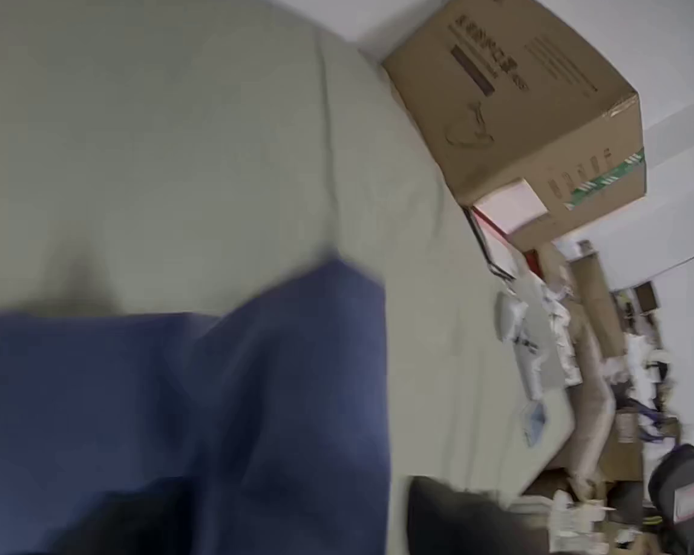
* **the point at (x=475, y=224) to the point at (x=212, y=138) depth separation:** 45 cm
* **depth to the point at (x=297, y=178):** 37 cm
* **the point at (x=451, y=324) depth from viewpoint:** 47 cm
* **distance camera to the point at (x=523, y=315):** 69 cm
